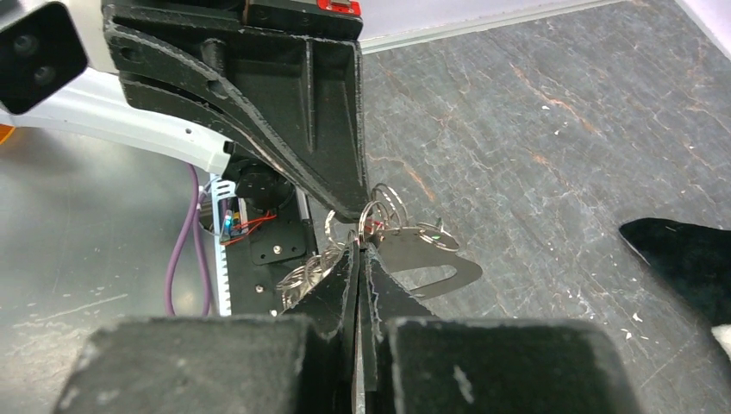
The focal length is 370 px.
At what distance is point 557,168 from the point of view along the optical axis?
0.521 metres

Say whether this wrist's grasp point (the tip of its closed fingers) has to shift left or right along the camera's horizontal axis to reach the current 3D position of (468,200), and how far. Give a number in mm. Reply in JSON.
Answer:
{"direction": "right", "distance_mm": 143}

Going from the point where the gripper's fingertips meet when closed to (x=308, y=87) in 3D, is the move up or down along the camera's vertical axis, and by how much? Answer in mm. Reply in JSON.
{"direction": "up", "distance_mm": 70}

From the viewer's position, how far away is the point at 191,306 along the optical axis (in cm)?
45.6

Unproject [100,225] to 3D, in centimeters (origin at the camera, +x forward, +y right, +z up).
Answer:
(50.7, -36.1, -2.4)

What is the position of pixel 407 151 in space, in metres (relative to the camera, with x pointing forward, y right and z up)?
(0.542, 0.063, 0.083)

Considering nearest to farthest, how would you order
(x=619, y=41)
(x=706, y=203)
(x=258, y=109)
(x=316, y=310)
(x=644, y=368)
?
(x=316, y=310) → (x=258, y=109) → (x=644, y=368) → (x=706, y=203) → (x=619, y=41)

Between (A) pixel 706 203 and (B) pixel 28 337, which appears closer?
(B) pixel 28 337

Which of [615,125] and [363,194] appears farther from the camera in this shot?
[615,125]

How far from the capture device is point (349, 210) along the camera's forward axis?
16.1 cm

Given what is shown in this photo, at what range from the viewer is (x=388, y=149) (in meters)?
0.544

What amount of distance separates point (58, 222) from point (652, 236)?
0.762 meters

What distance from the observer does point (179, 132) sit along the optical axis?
13.91 inches

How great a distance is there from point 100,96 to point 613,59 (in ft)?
2.325

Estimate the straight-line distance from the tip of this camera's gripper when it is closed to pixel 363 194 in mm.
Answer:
27

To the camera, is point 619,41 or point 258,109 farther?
point 619,41

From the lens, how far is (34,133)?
0.577 meters

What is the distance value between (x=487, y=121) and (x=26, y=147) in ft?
2.312

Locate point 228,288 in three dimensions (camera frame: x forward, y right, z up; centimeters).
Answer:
(46.3, -16.8, -10.0)

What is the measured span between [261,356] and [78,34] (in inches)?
7.57

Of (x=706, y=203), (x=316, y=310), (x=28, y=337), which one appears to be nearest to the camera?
(x=316, y=310)

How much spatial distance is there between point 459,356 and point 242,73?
160 mm

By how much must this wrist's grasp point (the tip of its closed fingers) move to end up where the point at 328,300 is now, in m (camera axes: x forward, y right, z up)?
(-0.062, -0.007, -0.005)

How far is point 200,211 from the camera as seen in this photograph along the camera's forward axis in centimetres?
50.6

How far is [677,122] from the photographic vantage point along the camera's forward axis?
0.545 metres

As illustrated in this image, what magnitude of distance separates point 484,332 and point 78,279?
0.588 meters

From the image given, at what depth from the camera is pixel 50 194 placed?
1.740 feet
